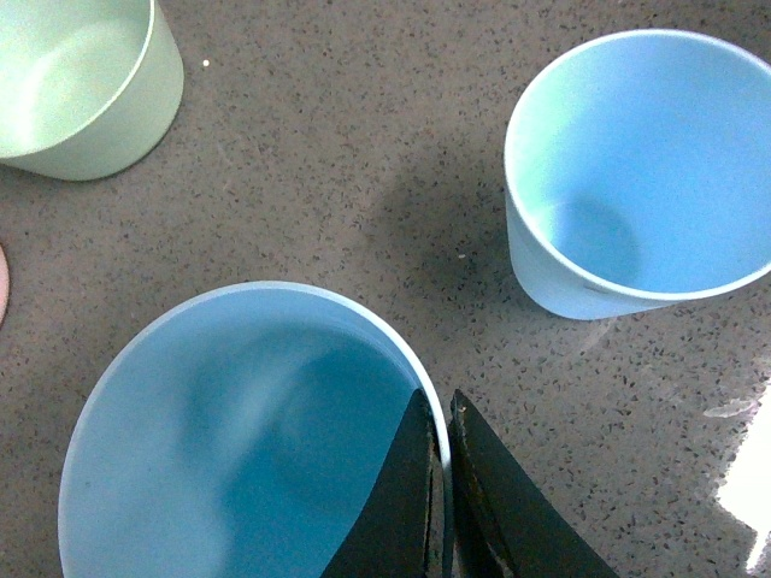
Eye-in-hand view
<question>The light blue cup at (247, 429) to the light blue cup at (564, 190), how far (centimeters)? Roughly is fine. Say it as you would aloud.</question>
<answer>Sixteen centimetres</answer>
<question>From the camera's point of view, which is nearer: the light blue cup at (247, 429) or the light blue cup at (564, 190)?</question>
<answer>The light blue cup at (247, 429)</answer>
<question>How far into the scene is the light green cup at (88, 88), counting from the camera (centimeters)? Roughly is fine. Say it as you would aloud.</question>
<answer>Twenty-seven centimetres</answer>
